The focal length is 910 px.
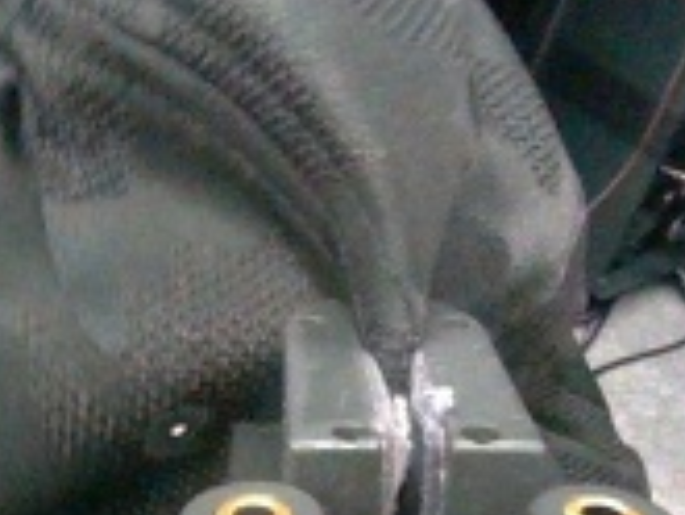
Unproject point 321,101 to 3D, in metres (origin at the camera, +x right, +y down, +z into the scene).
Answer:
(-0.003, -0.018, 0.105)

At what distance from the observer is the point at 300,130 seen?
107 millimetres

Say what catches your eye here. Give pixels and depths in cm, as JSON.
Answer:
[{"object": "cap", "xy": [31, 317], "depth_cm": 10.9}]

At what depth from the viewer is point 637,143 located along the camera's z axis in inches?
62.79

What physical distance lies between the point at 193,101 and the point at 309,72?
0.018 meters

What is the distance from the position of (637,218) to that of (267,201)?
1.769 m

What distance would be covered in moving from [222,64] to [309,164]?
0.053ft

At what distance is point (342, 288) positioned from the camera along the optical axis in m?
0.114

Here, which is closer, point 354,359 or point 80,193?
point 354,359

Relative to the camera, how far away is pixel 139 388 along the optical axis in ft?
0.345

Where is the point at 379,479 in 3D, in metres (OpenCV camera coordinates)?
(0.003, 0.020, 0.081)

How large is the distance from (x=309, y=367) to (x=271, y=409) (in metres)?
0.022

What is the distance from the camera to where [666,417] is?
1683 millimetres

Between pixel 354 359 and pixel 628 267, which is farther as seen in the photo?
pixel 628 267

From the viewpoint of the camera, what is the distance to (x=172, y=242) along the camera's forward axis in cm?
11.6

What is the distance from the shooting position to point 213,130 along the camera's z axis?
4.53 inches

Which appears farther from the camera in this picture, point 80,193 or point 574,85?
point 574,85

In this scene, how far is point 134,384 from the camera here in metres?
0.105
